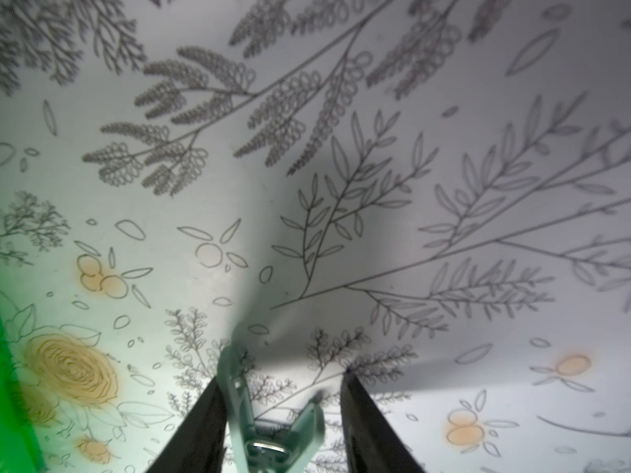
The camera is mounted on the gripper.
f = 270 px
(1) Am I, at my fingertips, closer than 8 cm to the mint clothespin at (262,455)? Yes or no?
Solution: Yes.
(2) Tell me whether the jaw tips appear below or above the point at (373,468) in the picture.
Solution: Above.
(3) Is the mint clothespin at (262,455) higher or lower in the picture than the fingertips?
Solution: Lower.
